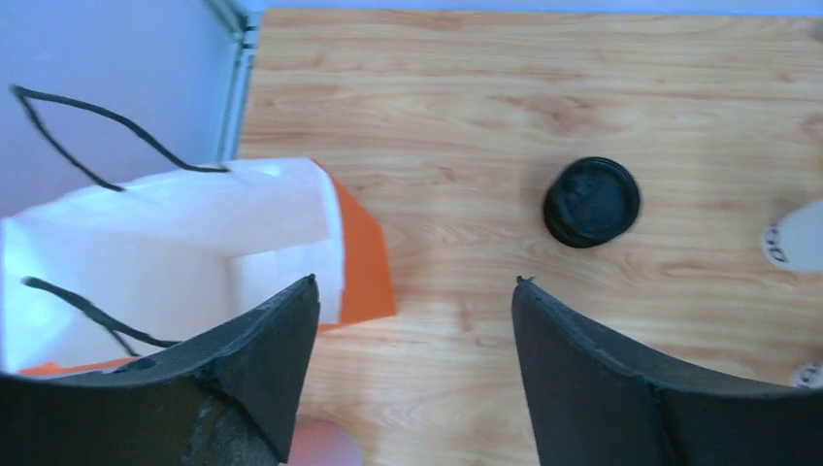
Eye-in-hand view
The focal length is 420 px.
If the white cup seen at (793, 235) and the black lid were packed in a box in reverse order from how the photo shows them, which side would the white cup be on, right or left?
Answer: left
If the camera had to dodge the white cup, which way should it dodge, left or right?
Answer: left
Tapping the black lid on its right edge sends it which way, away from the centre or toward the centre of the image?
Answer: toward the centre
